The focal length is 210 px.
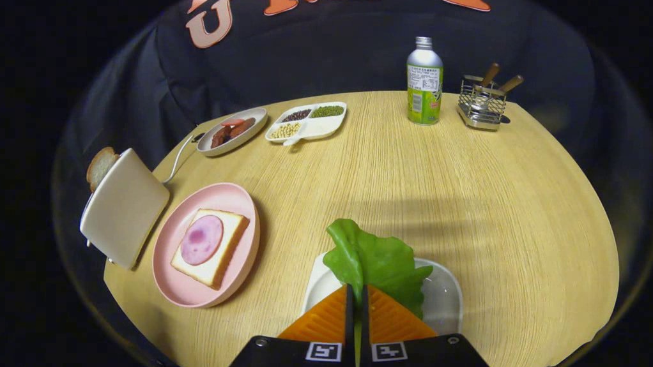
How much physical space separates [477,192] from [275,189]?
0.281 m

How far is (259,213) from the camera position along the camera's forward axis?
27.7cm

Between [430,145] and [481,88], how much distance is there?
6.35 inches

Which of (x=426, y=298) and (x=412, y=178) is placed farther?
(x=412, y=178)

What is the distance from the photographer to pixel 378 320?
0.271 ft

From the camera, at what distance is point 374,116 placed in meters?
0.410

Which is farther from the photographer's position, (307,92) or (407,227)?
(307,92)

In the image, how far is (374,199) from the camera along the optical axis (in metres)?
0.250

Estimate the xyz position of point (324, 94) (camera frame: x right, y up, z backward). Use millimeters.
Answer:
(-16, 358, -671)

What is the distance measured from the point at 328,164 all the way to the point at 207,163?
0.313 metres

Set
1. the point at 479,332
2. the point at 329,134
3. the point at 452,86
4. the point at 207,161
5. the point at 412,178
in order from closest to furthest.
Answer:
the point at 479,332
the point at 412,178
the point at 329,134
the point at 207,161
the point at 452,86

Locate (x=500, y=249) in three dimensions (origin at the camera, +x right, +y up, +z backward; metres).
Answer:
(0.182, -0.076, -0.154)

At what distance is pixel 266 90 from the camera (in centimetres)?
73.4

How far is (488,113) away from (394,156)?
222 mm

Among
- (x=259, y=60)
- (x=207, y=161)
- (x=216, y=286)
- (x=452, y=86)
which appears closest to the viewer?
(x=216, y=286)

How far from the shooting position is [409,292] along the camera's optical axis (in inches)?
4.90

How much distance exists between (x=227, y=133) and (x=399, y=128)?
40.6 centimetres

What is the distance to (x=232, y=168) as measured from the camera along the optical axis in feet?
1.273

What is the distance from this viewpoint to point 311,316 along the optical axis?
90mm

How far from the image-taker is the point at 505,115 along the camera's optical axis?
1.115 feet

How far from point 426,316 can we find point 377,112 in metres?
0.431

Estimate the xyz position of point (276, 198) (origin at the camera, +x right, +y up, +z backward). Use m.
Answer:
(-0.072, -0.023, -0.292)

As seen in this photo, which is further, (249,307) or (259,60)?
(259,60)
